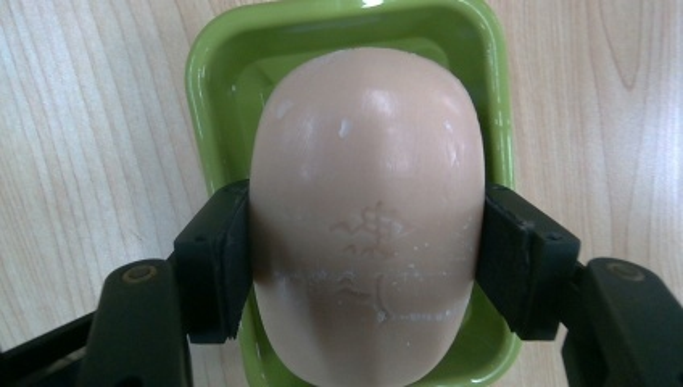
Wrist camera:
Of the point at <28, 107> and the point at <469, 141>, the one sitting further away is the point at <28, 107>.
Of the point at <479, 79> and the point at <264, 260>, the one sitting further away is the point at <479, 79>.
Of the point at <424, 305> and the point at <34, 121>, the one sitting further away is the point at <34, 121>.
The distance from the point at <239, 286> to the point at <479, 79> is 3.8 inches.
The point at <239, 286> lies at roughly 3.1 inches from the camera.
